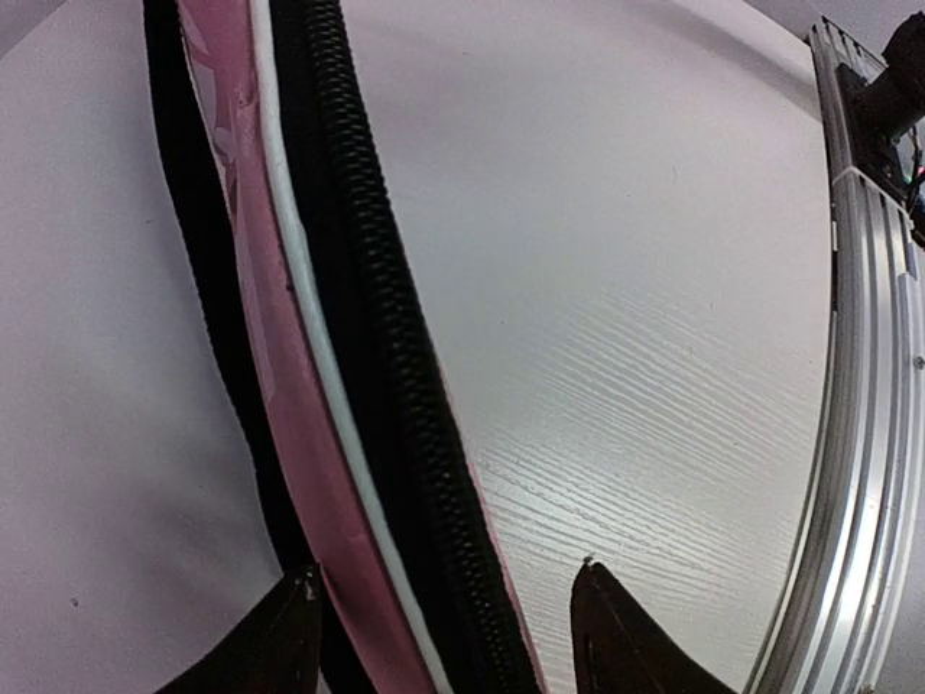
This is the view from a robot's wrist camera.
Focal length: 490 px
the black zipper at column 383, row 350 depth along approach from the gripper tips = 7 millimeters
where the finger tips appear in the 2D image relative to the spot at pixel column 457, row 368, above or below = below
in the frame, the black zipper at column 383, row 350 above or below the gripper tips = above
